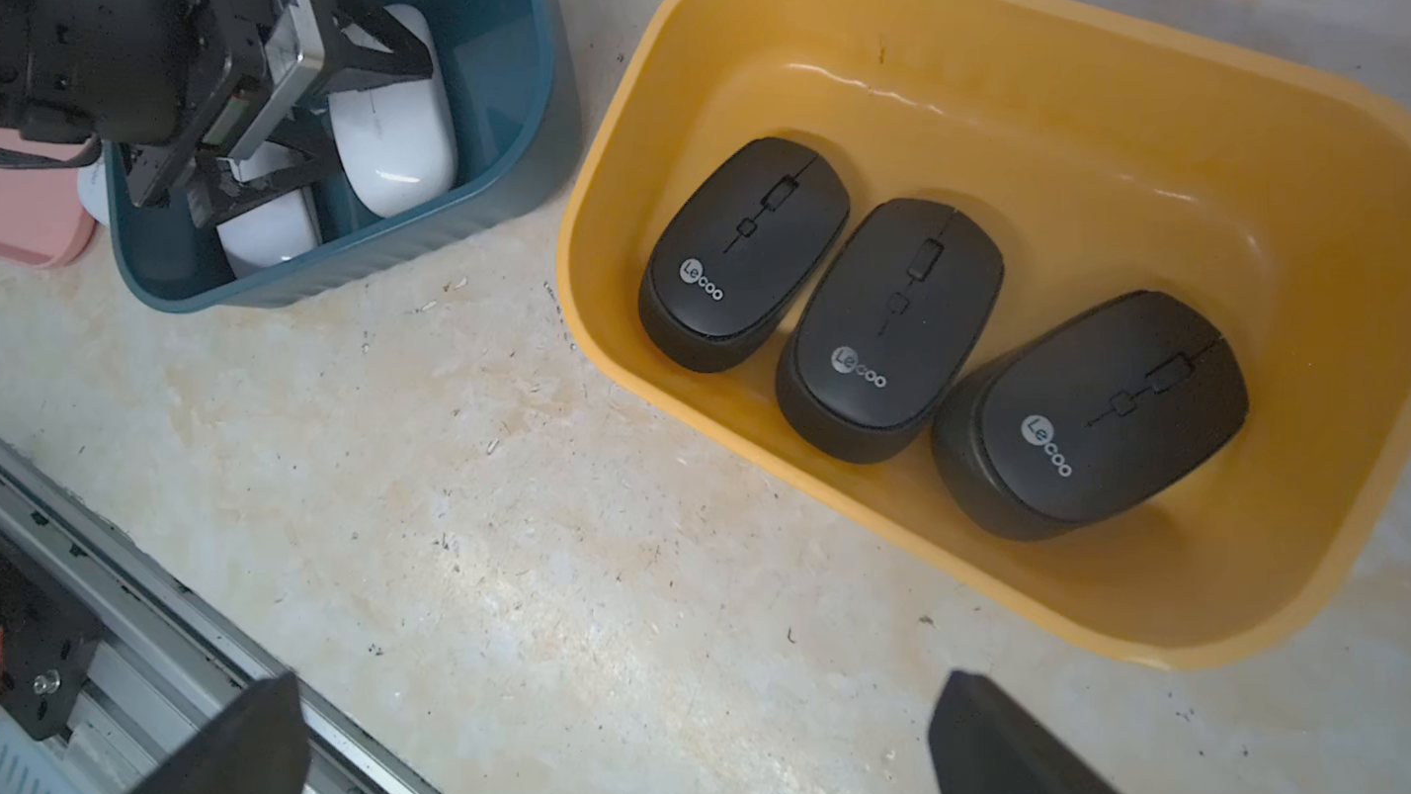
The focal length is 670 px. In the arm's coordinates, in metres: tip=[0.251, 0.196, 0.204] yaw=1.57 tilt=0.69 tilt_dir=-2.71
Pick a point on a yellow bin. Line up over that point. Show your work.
Yellow bin: pixel (1147, 158)
Spot straight below the gripper: (779, 505)
Offset right in the image ≈ 0.134 m
Offset up in the image ≈ 0.120 m
Image right, in the arm's axes = (cos(yaw), sin(yaw)) = (cos(1.57), sin(1.57)) = (0.001, 1.000)
Image up, in the arm's axes = (-sin(yaw), cos(yaw)) = (-1.000, 0.001)
Move = offset right * image right + offset up * image up = 0.134 * (0.001, 1.000) + 0.120 * (-1.000, 0.001) = (-0.120, 0.134) m
New position = tip + move = (0.251, 0.196) + (-0.120, 0.134) = (0.131, 0.330) m
Distance to move = sqrt((-0.120)^2 + 0.134^2) = 0.180 m
Lined up before moving (within 0.02 m)? 0.180 >= 0.02, so no
